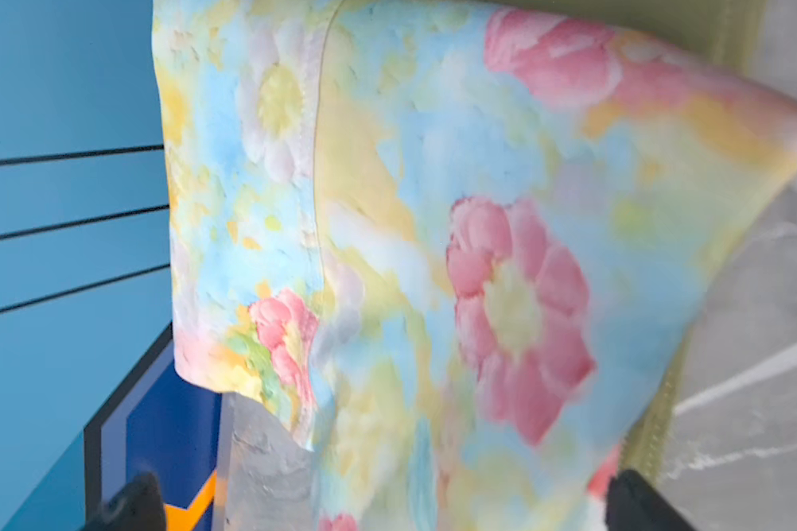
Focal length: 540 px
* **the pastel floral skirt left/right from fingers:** 1 inch to the right
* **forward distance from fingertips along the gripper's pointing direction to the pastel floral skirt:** 3 inches
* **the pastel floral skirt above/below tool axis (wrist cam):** 1 inch up
